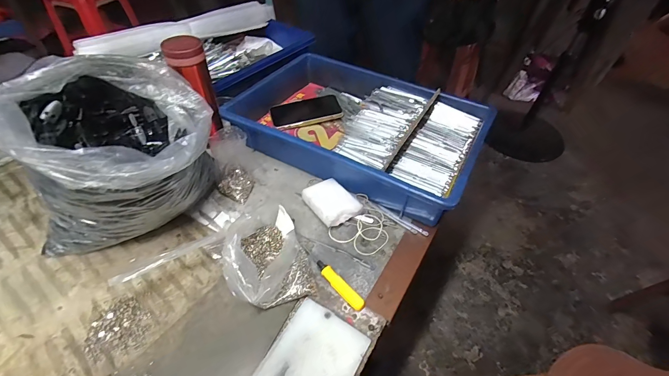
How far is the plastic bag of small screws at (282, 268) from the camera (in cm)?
42.0
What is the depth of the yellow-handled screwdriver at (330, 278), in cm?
42.8
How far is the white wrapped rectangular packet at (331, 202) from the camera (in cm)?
50.1
